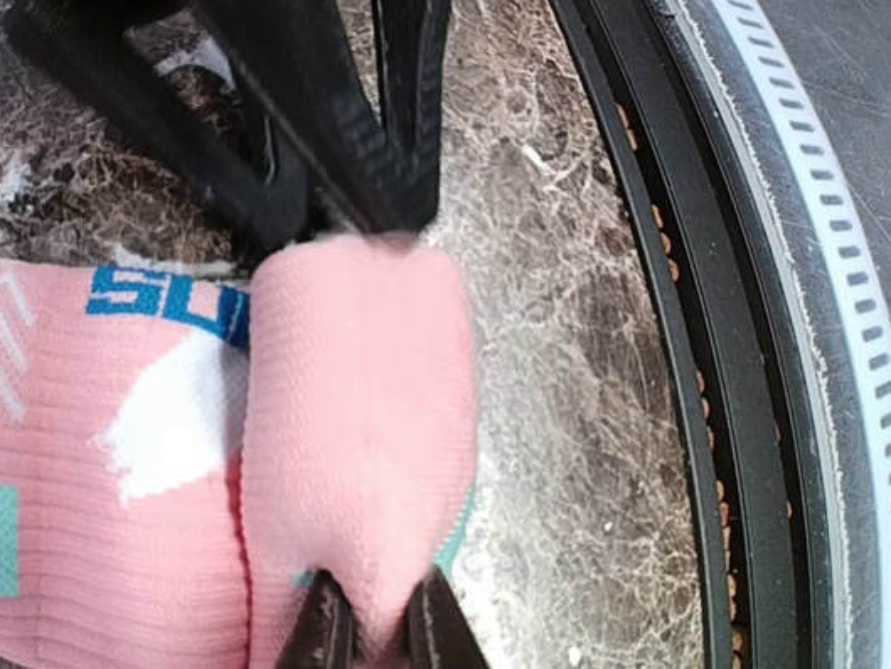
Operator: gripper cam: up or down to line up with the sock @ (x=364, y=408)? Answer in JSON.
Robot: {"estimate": "up"}
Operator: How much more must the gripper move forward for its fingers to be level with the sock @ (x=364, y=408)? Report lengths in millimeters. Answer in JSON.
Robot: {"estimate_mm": 8}
